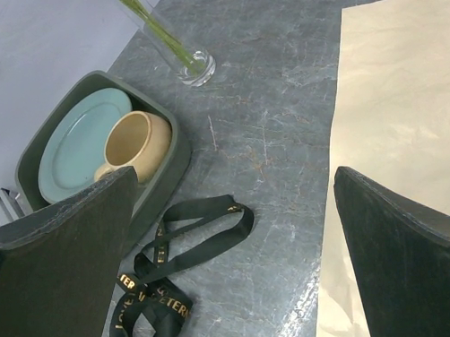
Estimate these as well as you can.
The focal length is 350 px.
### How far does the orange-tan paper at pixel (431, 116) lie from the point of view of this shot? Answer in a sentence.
The distance between the lens and the orange-tan paper is 14.9 inches.

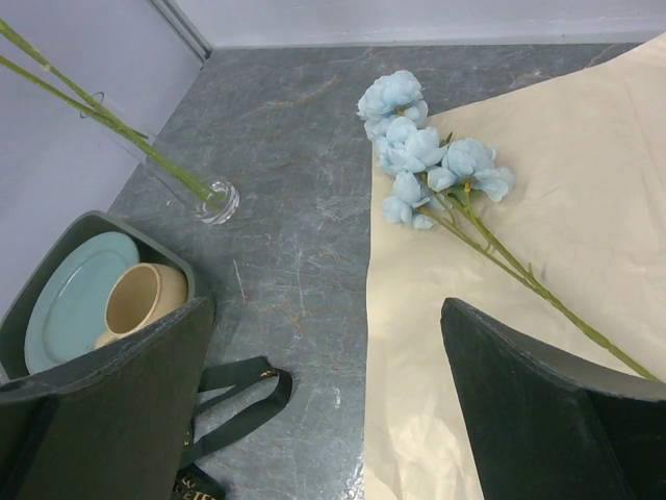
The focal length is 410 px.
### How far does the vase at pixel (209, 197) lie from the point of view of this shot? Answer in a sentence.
The distance between the lens and the vase at pixel (209, 197) is 21.8 inches.

